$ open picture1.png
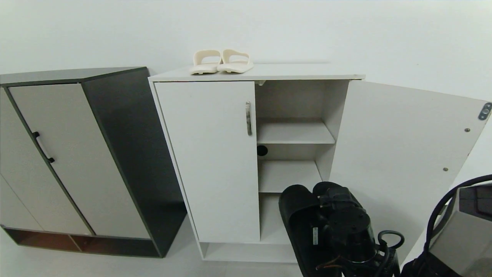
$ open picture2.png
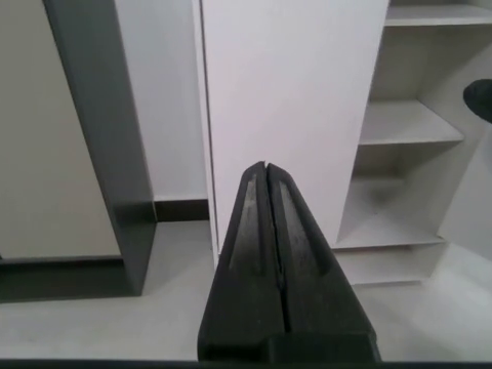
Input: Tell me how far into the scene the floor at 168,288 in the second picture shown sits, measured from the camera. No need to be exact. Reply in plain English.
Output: Around 87 cm.
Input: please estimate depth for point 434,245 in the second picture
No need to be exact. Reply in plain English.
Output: About 86 cm.
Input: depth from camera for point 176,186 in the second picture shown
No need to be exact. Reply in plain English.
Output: The depth is 103 cm.
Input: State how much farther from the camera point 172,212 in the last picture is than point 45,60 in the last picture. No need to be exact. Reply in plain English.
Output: About 56 cm further away.
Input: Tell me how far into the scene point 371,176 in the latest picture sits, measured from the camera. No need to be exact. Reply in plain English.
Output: Point 371,176 in the latest picture sits about 96 cm away.
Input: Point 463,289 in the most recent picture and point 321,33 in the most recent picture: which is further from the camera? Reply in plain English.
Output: Looks like point 463,289 in the most recent picture.
